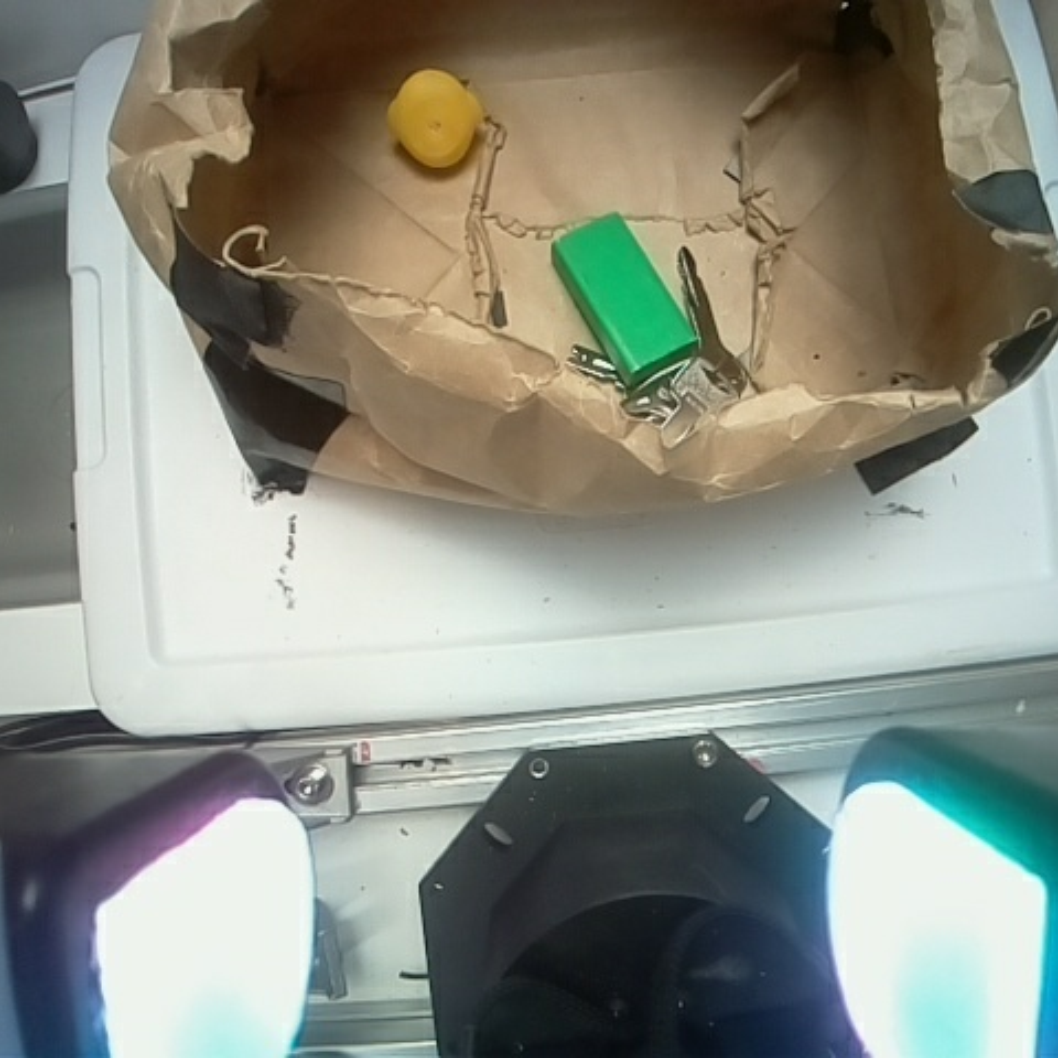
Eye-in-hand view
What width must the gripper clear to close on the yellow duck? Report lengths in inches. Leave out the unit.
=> 1.3
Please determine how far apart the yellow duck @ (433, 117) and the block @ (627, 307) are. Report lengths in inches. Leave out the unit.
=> 4.1
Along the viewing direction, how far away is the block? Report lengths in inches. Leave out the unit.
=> 10.5
